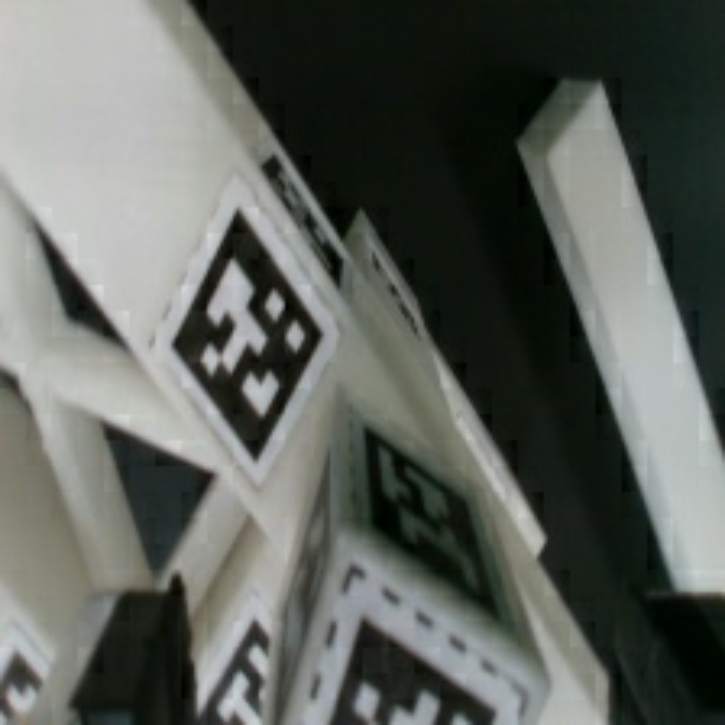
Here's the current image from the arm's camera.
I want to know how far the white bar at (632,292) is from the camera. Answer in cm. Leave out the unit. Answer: 16.6
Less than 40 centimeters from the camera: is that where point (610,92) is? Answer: yes
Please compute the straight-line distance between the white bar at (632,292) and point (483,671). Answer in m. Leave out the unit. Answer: 0.128
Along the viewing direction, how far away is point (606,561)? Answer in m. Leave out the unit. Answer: 0.220
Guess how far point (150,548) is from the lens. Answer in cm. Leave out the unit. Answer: 21.0
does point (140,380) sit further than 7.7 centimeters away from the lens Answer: yes
